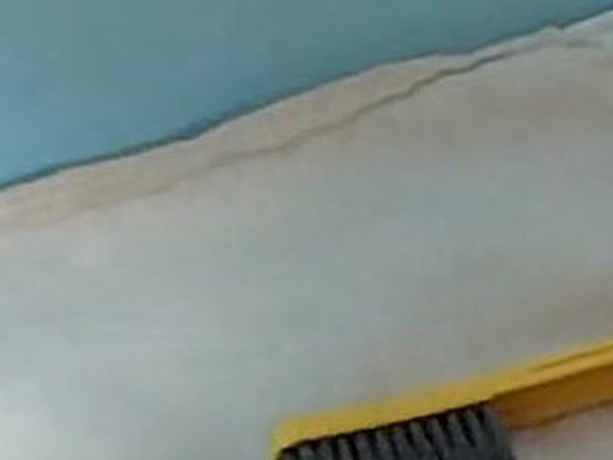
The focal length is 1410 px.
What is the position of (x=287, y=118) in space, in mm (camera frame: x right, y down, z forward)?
(-7, -40, 504)

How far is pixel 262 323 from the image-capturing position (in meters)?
0.455

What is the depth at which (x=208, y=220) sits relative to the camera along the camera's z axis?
0.485 m

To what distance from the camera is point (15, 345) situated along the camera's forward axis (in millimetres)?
448

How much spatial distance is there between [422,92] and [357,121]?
2.6 cm

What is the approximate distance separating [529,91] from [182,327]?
151 mm

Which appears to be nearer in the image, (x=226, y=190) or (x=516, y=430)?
(x=516, y=430)

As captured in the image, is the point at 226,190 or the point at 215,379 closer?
the point at 215,379

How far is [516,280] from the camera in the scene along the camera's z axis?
45.3 centimetres

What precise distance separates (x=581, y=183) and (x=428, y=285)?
2.65 inches

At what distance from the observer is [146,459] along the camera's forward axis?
0.412 metres

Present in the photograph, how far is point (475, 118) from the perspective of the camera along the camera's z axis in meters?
0.496

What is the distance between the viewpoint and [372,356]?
44.0 centimetres

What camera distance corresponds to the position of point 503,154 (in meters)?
0.487

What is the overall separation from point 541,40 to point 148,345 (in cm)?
18.5

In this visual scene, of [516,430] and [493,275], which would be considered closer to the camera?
[516,430]

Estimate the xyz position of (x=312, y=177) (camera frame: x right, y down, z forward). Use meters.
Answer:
(0.002, -0.018, 0.489)

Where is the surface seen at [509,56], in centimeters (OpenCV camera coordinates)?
(7.3, -6.2, 51.3)

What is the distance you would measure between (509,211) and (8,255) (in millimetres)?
169

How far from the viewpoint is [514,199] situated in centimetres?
47.4

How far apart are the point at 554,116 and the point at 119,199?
0.507 feet
